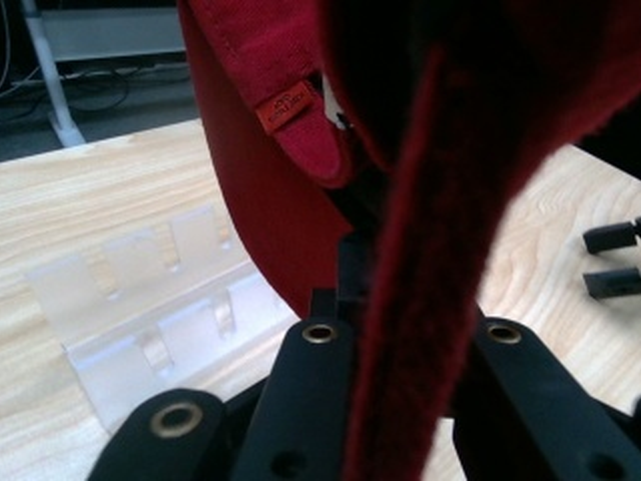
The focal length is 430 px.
**Question:** 30 in — is the point at column 619, row 351 closer than that to the camera? Answer in JSON.
**Answer:** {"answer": true}

**Question:** From the camera, how far is the point at column 1, row 261, in inches? Answer in JSON.
**Answer:** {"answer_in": 12.2}

**Question:** Quick one: depth of the point at column 55, row 383, in inches? Answer in JSON.
**Answer:** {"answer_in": 9.9}

**Question:** distance from camera to the point at column 169, row 199, in inches? Answer in JSON.
**Answer:** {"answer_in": 14.9}

**Question:** How do the point at column 235, row 239 and the point at column 625, row 453 compare, which is closer to the camera? Answer in JSON.
**Answer:** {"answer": "point at column 625, row 453"}

**Question:** Q: distance between the point at column 55, row 383 and the point at column 127, row 397, in inches? Answer in JSON.
**Answer:** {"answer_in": 2.3}

